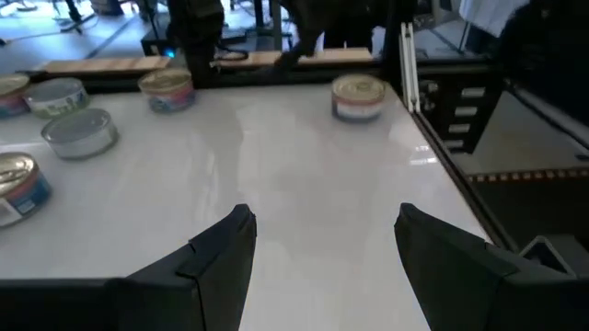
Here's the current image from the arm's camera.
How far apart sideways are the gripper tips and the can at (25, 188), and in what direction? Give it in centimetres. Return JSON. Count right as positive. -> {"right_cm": -30.6}
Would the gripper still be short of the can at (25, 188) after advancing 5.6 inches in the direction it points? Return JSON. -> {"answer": true}
